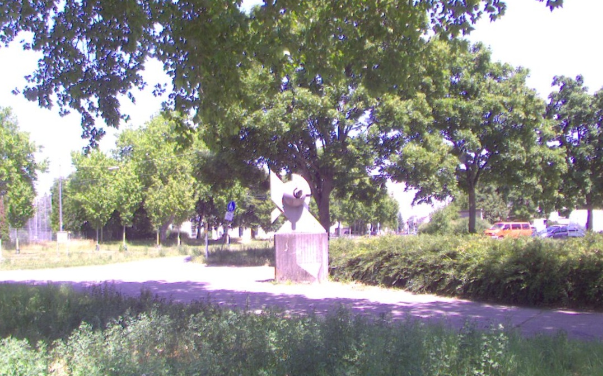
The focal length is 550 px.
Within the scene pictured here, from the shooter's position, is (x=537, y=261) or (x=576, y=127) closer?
(x=537, y=261)

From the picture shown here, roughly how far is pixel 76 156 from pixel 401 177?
154 feet

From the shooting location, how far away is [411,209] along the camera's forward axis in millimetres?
32907

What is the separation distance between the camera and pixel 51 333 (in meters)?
7.21

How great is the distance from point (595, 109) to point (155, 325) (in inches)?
1239

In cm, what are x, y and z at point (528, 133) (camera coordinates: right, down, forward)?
(1164, -266, 2993)

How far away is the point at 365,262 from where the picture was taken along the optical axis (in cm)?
1526

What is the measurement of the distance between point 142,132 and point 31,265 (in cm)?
4106

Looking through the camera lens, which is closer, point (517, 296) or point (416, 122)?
point (517, 296)

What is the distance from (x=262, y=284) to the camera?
16.1 metres

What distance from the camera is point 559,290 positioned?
10393 millimetres

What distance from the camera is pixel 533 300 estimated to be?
422 inches

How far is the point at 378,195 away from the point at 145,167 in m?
38.1

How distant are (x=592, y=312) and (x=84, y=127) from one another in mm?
11553

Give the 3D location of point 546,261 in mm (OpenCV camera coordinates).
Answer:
(4591, 1359, 10692)

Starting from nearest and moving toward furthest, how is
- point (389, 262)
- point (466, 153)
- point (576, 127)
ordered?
point (389, 262), point (466, 153), point (576, 127)

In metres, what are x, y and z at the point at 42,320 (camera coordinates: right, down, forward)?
(-4.00, 1.96, 8.05)

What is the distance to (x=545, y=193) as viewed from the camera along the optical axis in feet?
97.9

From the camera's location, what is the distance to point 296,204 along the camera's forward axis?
52.8 ft

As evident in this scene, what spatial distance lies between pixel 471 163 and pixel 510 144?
417 cm

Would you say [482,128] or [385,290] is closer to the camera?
[385,290]

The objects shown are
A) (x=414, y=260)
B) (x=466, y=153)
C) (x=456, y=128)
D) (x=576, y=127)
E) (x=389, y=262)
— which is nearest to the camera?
(x=414, y=260)

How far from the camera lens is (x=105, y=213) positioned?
1932 inches
